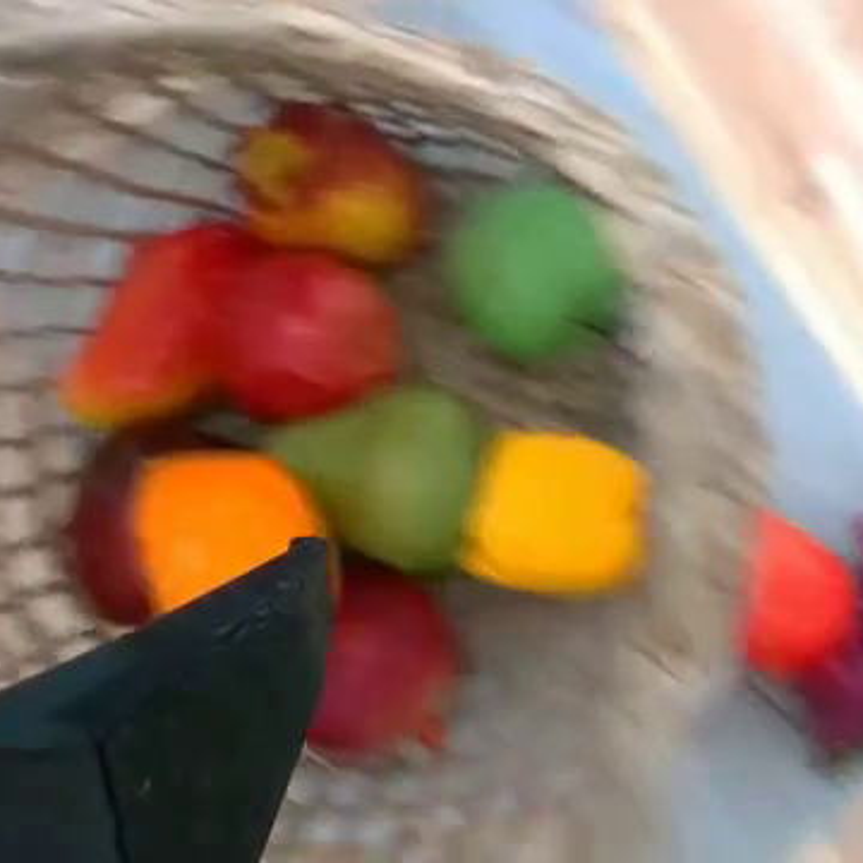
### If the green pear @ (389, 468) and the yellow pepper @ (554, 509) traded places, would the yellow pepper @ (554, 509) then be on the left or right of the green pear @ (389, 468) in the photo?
Left

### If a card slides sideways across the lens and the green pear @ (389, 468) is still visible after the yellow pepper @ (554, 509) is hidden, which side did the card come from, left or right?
Right

